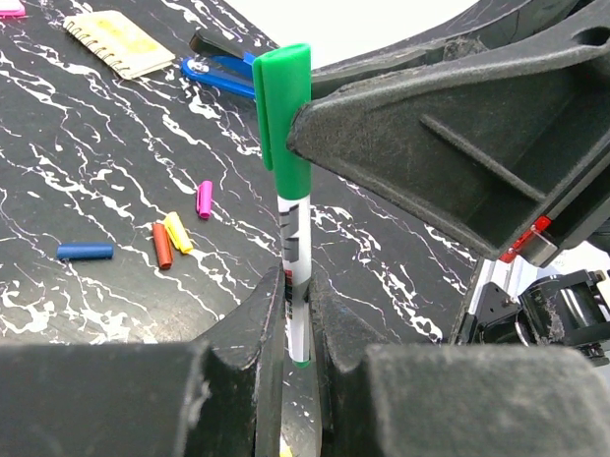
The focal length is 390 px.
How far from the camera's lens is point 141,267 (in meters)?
0.340

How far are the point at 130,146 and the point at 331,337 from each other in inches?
15.25

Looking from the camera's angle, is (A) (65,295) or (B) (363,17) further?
(B) (363,17)

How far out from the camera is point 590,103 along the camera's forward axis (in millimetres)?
113

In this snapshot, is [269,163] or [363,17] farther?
[363,17]

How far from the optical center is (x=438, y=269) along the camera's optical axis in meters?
0.509

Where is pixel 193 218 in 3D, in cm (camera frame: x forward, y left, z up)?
(39.1, 11.3, 1.0)

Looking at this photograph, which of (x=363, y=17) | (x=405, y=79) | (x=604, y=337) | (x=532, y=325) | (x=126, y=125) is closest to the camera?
(x=405, y=79)

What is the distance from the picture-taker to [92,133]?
39.5 cm

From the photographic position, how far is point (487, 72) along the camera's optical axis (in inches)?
3.84

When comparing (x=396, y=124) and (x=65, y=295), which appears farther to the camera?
(x=65, y=295)

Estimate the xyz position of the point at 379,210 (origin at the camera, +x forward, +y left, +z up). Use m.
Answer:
(0.522, -0.100, 0.024)

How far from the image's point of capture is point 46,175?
348 mm

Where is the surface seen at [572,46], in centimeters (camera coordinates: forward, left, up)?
(9.8, -6.8, 4.6)

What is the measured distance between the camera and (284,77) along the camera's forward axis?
0.092 m

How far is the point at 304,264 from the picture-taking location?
13.1cm

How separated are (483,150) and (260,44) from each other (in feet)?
1.923

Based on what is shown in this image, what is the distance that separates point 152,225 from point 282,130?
0.302m

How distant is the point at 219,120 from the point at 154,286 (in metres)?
0.240

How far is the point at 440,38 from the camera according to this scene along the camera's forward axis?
115 mm

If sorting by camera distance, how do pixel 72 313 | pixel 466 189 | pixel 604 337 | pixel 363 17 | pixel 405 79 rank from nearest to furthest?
pixel 405 79 → pixel 466 189 → pixel 72 313 → pixel 604 337 → pixel 363 17

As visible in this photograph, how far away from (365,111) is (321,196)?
1.290 ft

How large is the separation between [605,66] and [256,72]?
0.306 ft
